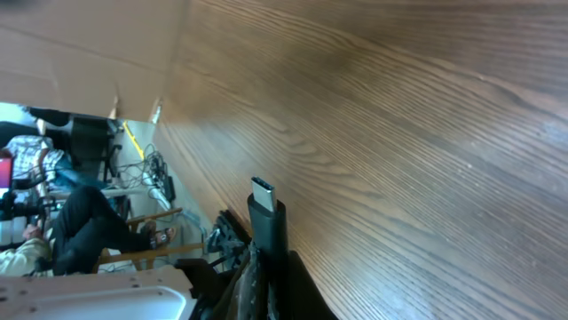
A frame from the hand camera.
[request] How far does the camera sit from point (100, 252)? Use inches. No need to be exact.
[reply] 57 in.
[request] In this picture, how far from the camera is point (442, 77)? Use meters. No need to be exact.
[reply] 0.31 m.
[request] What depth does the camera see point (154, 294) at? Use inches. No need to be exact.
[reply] 12 in.
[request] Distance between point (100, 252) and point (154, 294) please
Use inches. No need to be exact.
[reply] 56 in.
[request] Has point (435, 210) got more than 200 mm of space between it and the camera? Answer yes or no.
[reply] Yes.
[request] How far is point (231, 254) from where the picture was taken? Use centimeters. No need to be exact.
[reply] 50 cm.
